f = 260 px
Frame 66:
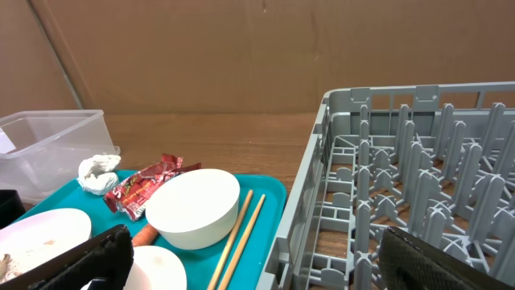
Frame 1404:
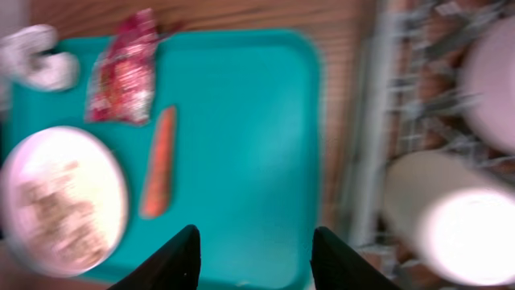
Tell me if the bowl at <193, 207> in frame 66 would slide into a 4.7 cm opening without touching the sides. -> nope
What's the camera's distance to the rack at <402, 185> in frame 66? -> I'd estimate 34.6 cm.
